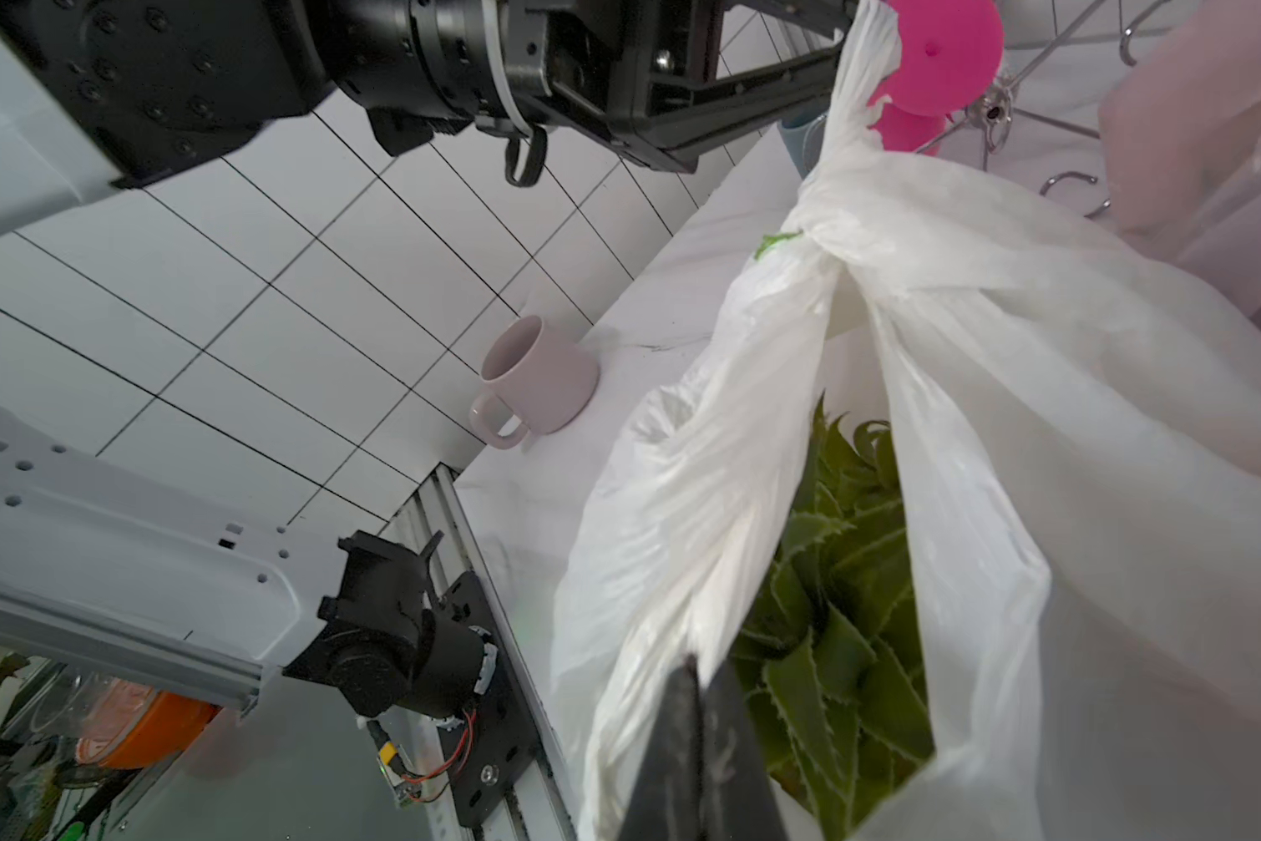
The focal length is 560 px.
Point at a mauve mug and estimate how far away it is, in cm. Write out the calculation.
Pixel: (537, 381)
Edges: (482, 363), (580, 413)
Span in the image = √((580 − 482)² + (413 − 363)²) = 110 px
Physical span ≈ 12.0 cm
Depth = focal length × physical span ÷ span in the image = 560 × 12.0 ÷ 110 = 61.1 cm
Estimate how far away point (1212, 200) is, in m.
0.27
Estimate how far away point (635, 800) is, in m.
0.07
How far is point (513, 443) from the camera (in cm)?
62.0
